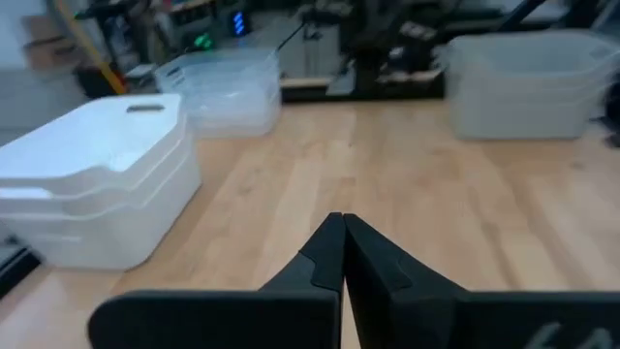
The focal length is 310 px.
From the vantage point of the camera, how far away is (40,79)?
4349mm

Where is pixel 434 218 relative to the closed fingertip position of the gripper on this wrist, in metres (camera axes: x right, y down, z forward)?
(0.126, 0.027, 0.240)

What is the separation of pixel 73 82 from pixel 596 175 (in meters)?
5.24

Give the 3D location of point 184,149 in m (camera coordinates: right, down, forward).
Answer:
(-0.166, -0.036, 0.404)

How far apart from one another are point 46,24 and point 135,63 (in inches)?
62.32

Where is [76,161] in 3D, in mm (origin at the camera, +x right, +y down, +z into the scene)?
(-282, -19, 370)

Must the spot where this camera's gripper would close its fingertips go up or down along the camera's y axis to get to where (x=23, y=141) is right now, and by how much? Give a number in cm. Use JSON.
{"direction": "up", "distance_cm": 5.7}

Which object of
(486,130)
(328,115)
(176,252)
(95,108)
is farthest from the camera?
(328,115)

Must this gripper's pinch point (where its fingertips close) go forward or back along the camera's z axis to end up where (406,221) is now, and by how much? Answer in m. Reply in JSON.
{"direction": "forward", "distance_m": 0.242}

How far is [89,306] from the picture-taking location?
0.982 ft

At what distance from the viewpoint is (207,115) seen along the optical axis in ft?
1.88

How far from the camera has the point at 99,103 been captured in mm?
418

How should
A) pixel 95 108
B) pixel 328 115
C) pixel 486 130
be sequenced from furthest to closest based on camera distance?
pixel 328 115 > pixel 486 130 > pixel 95 108

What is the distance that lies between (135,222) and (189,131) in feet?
0.49

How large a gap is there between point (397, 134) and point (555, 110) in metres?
0.22

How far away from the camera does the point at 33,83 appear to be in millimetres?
4196

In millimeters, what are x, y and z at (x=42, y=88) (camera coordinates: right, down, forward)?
(-3445, -1132, 3953)

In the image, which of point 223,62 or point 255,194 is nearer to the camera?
point 255,194

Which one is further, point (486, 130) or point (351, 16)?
point (486, 130)

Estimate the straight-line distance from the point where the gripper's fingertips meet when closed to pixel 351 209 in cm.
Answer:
27.1

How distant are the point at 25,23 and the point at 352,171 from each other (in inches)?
235.84

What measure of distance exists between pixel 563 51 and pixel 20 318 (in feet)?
2.57

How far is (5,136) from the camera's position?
9.254ft

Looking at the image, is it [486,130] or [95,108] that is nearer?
[95,108]

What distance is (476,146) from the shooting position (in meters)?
0.47

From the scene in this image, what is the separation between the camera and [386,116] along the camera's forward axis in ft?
1.92

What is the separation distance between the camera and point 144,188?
32.8 cm
